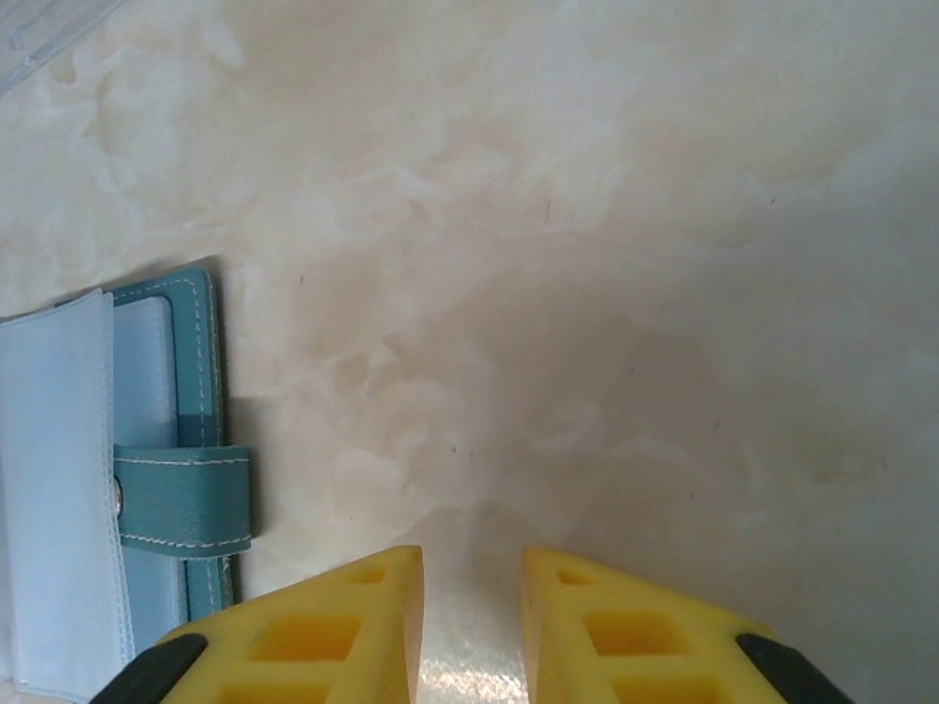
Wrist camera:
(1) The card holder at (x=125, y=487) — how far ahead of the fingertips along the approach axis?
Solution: Something like 2.9 centimetres.
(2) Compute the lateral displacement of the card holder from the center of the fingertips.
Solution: My estimate is 7.4 centimetres to the left.
